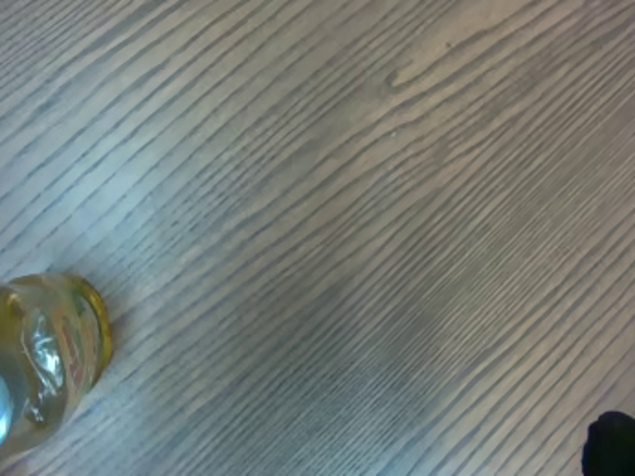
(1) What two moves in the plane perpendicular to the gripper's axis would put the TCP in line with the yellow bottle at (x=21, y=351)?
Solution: left 8.8 cm, then down 4.3 cm
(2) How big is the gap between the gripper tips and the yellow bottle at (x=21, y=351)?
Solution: 12.7 cm
